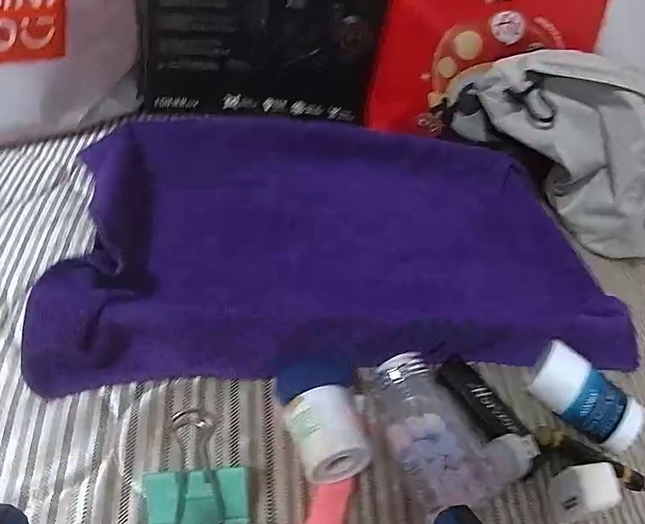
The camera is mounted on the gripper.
Question: Where along the depth axis is the white charger plug seen at x=584, y=493, counting from the camera?
(A) 18.6cm (B) 26.6cm
Answer: A

Question: Where along the depth axis is the green binder clip seen at x=196, y=497, counting from the camera?
(A) 16.0cm (B) 8.8cm
Answer: A

Question: Where along the depth axis is point x=271, y=104, counting from the camera?
(A) 75.0cm (B) 44.6cm (C) 126.1cm (D) 212.1cm
Answer: B

Question: Where along the depth axis is point x=97, y=419, counting from the camera?
(A) 18.9cm (B) 79.0cm (C) 38.6cm
Answer: A

Question: Where along the depth axis is point x=338, y=351, counting from the camera?
(A) 5.3cm (B) 11.1cm (C) 2.5cm (D) 23.1cm
Answer: D

